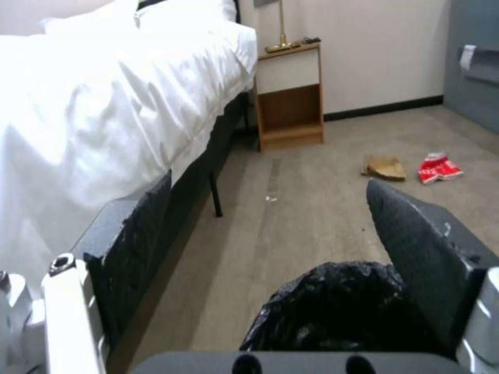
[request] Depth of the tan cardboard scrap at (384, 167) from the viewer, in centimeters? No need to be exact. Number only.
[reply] 109
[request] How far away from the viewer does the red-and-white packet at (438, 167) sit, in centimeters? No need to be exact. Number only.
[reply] 103
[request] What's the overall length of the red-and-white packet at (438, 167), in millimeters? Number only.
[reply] 149
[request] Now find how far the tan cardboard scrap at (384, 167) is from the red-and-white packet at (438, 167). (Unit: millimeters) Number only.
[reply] 200
